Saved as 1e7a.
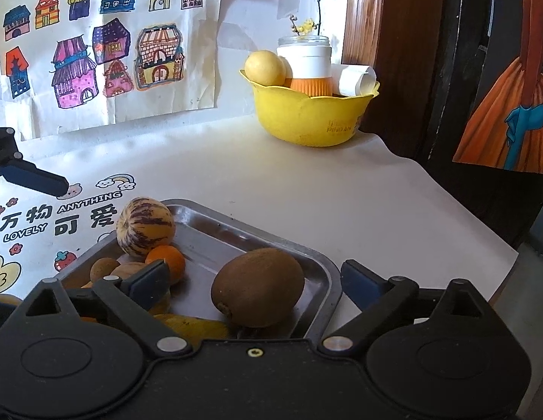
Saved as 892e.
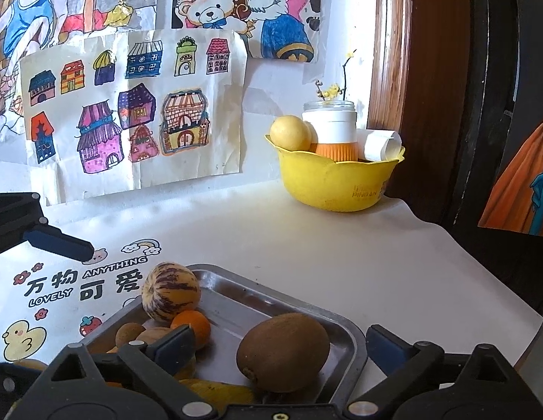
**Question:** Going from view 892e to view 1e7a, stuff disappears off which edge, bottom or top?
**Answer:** Top.

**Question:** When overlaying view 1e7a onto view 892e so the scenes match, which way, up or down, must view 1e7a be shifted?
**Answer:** Down.

